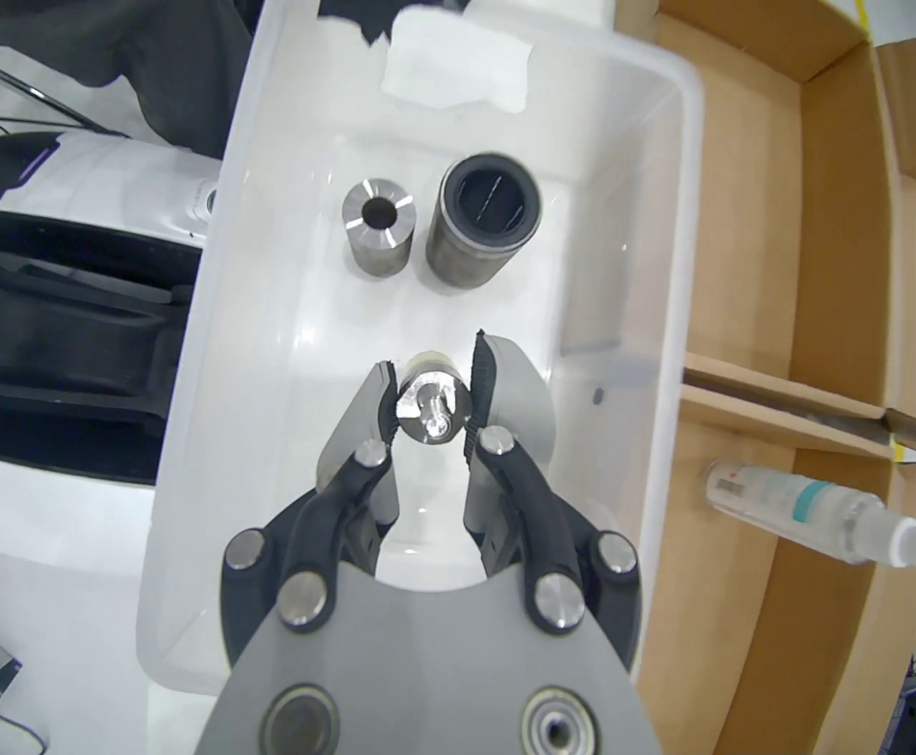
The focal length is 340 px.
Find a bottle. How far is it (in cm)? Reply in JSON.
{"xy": [781, 494], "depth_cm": 19.4}
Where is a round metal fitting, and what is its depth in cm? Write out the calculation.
Location: (380, 213)
Edge pixels: (344, 227), (413, 227)
Size in the image = 413 - 344 = 69 px
Physical size ≈ 3.5 cm
Distance from the camera = focal length * physical size / size in the image = 340 * 3.5 / 69 = 17.2 cm
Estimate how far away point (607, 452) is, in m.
0.17
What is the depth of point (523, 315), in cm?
23.7
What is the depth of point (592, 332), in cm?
20.4
